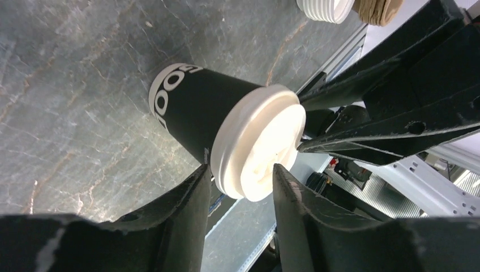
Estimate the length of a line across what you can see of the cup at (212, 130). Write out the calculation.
Physical span ≈ 12.0 cm
Edges: (156, 118), (296, 150)
Span in pixels = sqrt((296 - 156)^2 + (150 - 118)^2) = 144 px
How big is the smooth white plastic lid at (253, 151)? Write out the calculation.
Physical span ≈ 8.2 cm
Edges: (231, 197), (285, 87)
Span in pixels = sqrt((285 - 231)^2 + (197 - 87)^2) = 123 px
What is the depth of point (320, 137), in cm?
18.9
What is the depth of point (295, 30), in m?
0.348
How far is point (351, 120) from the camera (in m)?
0.388
